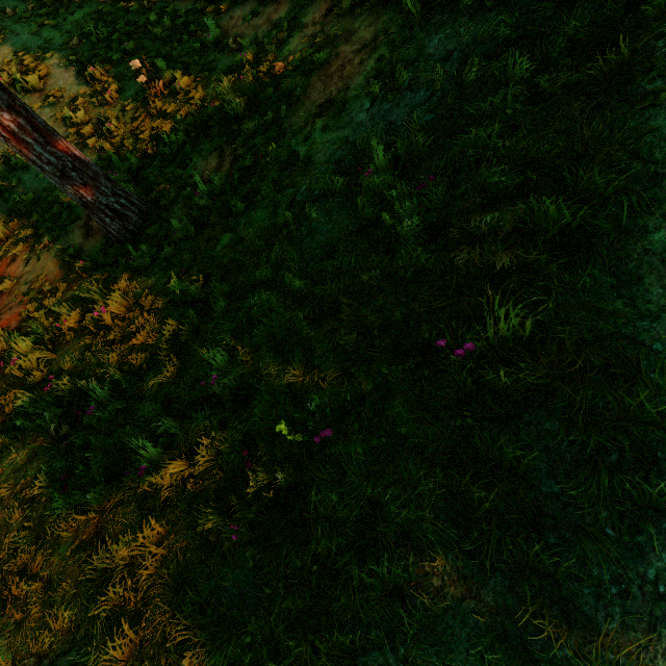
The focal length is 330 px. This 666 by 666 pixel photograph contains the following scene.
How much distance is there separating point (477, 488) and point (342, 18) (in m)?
5.86

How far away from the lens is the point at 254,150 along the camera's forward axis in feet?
15.5

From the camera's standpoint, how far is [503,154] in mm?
2336

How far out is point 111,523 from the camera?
2832mm

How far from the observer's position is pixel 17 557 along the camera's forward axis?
289 cm

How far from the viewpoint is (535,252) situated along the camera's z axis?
79.0 inches

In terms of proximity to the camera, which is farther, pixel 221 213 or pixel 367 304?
pixel 221 213

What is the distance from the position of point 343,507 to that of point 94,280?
5631mm

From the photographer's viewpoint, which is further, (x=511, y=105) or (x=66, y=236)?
(x=66, y=236)

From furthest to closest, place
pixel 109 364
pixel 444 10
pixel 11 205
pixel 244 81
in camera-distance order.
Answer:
pixel 11 205
pixel 244 81
pixel 109 364
pixel 444 10

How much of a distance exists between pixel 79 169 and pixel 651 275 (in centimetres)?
674

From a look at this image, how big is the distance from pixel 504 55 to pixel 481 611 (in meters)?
3.65

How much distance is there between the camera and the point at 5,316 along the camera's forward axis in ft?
18.4

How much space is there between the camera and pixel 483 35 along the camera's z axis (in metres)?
2.75

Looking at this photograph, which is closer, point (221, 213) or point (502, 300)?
point (502, 300)

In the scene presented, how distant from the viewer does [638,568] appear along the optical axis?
1514mm

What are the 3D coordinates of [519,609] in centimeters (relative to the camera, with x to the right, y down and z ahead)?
(94, 139, 168)

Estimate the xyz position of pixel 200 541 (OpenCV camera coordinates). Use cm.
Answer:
(-99, 156, 249)

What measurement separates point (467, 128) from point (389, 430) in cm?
232

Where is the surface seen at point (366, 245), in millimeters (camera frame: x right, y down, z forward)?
(278, -722, 2734)

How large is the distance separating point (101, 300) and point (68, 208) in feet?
14.8

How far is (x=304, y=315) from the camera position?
2844 millimetres

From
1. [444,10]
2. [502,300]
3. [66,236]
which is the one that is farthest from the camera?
[66,236]
